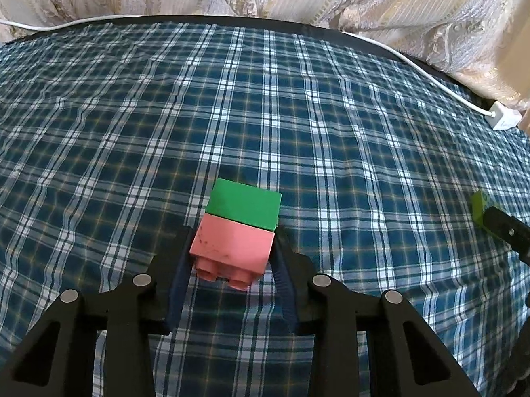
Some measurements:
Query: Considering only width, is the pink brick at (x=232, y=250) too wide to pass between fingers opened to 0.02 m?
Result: yes
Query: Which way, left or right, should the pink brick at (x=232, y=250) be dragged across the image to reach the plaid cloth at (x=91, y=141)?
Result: left
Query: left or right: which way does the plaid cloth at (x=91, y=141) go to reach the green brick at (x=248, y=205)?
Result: right
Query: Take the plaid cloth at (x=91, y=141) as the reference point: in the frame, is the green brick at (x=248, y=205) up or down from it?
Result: down
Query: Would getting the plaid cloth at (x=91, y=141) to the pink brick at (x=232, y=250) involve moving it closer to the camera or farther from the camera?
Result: closer
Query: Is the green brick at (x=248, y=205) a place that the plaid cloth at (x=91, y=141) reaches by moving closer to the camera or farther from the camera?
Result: closer
